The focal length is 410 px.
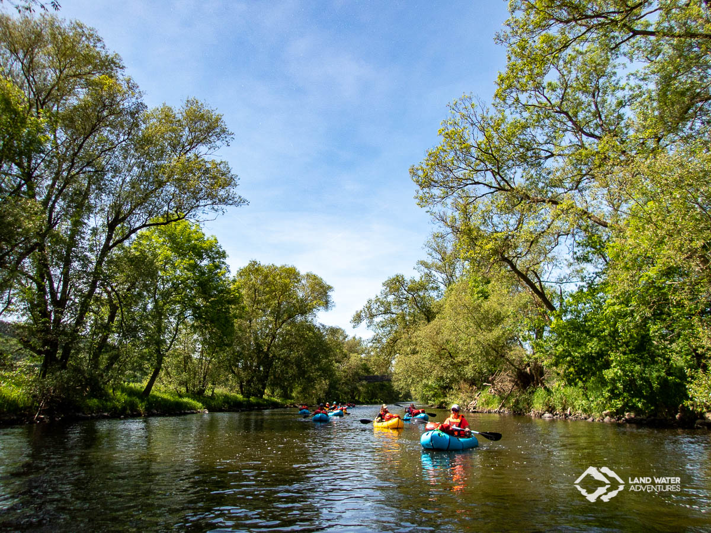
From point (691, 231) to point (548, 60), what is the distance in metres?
8.85

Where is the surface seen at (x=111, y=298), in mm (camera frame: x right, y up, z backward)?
(-13013, -1719, -21906)

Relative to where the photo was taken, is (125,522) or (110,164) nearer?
(125,522)

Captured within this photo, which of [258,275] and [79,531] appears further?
[258,275]

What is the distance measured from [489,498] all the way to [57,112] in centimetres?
2328

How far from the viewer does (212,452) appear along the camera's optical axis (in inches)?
489

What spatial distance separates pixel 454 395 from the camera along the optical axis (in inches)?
1346

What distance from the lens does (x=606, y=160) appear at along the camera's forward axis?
17.3 metres

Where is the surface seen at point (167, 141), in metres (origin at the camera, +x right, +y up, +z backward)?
(-10.47, 6.96, -22.97)

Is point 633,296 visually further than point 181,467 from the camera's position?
Yes

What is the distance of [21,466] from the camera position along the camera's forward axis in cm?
948

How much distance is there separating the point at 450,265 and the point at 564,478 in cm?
3466

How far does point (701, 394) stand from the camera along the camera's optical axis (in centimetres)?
1273

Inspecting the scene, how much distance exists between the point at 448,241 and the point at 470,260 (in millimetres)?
2285

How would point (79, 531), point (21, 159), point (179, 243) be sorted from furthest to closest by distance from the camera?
point (179, 243) > point (21, 159) > point (79, 531)

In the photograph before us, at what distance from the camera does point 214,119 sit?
2370 centimetres

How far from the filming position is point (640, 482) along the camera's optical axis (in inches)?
319

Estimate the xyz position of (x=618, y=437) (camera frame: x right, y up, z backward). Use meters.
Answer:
(9.09, -5.93, -14.23)

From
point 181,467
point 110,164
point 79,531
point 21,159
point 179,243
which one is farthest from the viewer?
point 179,243

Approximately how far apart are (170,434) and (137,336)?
8217 mm

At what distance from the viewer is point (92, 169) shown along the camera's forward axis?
70.0ft

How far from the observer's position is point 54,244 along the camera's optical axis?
1814cm

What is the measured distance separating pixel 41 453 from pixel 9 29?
18.1 m
